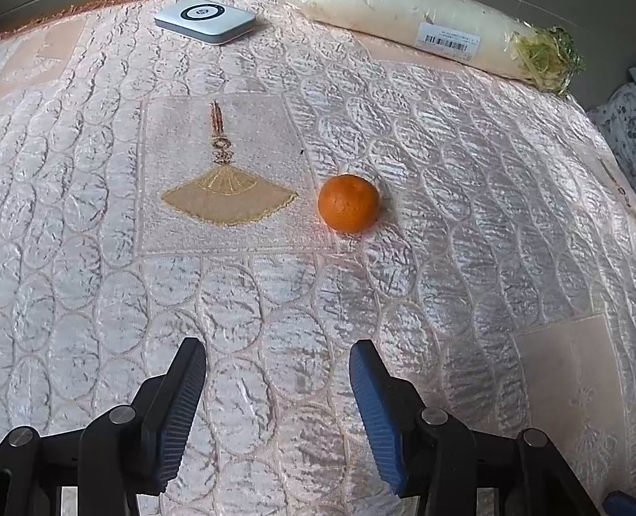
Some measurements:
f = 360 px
1. Is the gap between the camera and the surface at column 125, row 447 smaller than 4 centimetres? Return a boolean.
False
2. quick q: the surface at column 303, row 503 under 6.1 centimetres from the cam? Return a boolean.
False
3. Is the surface at column 245, row 214 nearer the camera than the surface at column 74, row 447 is? Return a boolean.
False
